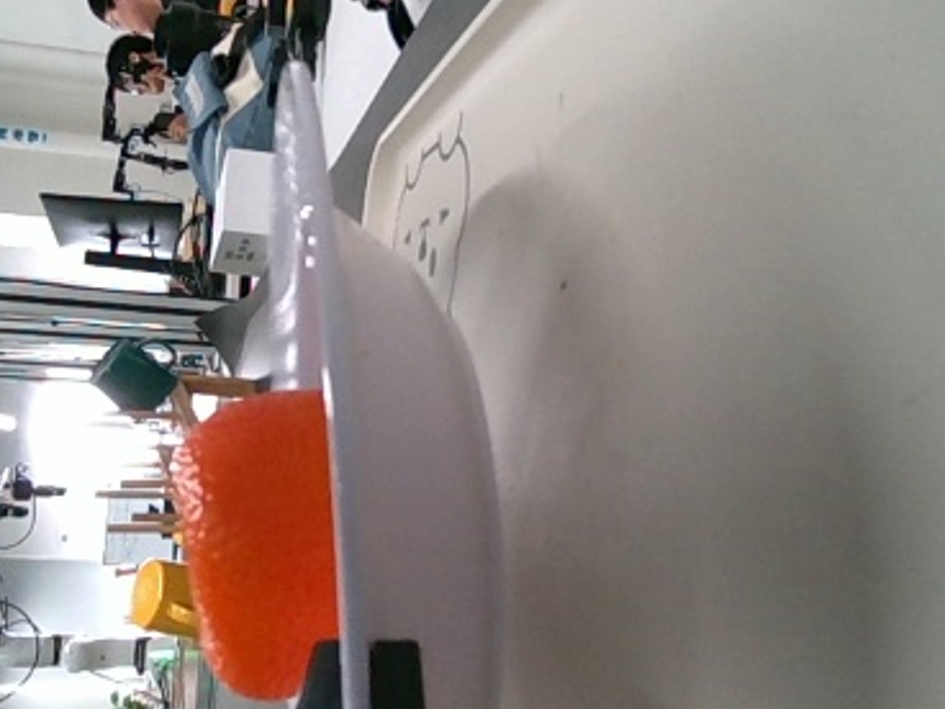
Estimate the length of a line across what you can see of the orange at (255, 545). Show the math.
Real size ≈ 6.1 cm
Endpoints: (245, 398), (266, 698)
Size in the image = √((266 − 245)² + (698 − 398)²) = 301 px
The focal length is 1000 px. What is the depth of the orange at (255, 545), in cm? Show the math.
Distance from the camera = focal length × real size / size in the image = 1000 × 6.1 / 301 = 20.3 cm
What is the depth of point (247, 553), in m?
0.19
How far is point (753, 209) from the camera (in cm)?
15.7
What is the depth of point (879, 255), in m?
0.13
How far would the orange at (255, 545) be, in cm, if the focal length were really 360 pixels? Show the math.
Distance from the camera = focal length × real size / size in the image = 360 × 6.1 / 301 = 7.3 cm
